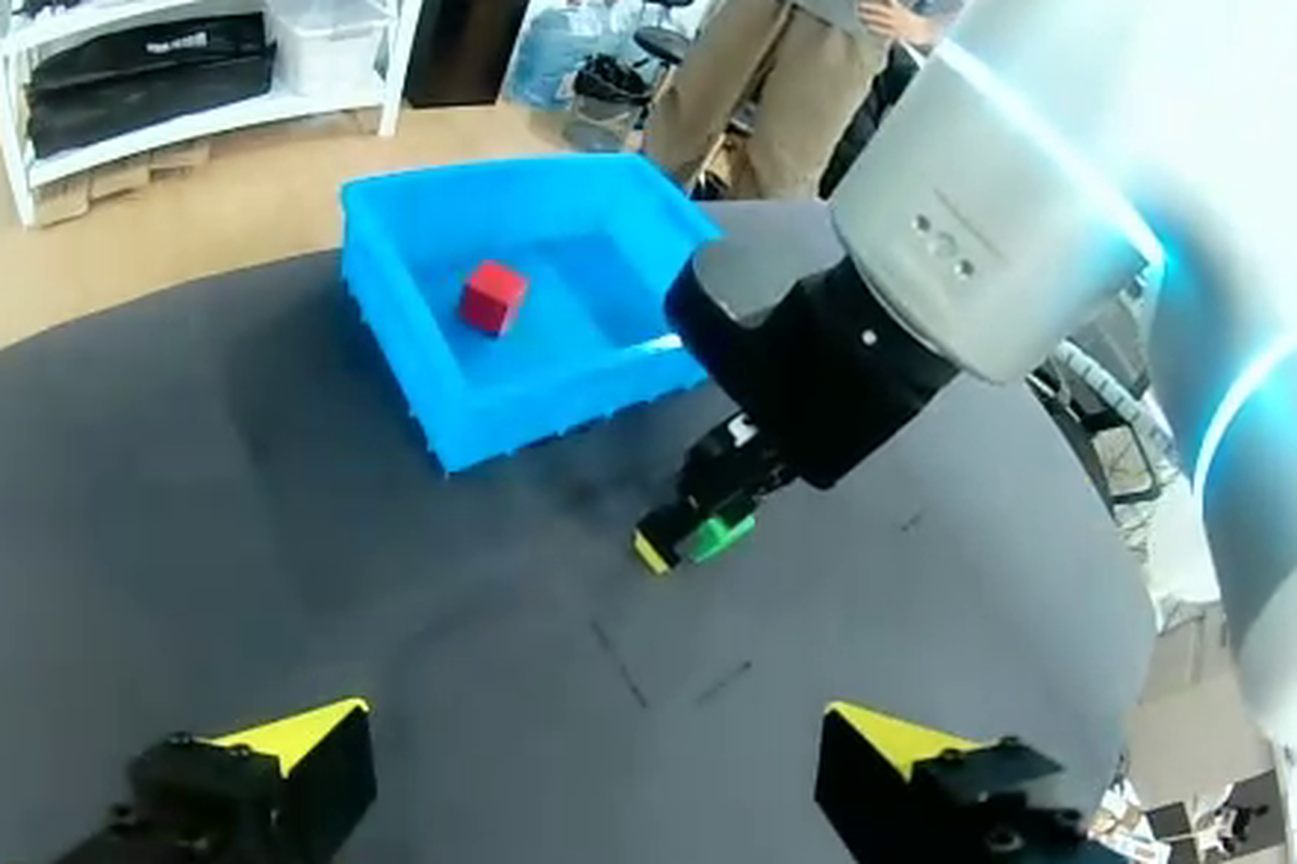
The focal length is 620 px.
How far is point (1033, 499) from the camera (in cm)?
51.7
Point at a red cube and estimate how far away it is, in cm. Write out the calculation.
Pixel: (490, 299)
Opposite edges: (477, 331), (504, 265)
Span in the image = √((504 − 477)² + (331 − 265)²) = 71 px
Actual span ≈ 4.2 cm
Distance = focal length × actual span / span in the image = 620 × 4.2 / 71 = 36.7 cm
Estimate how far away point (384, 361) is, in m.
0.334
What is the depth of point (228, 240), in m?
1.183
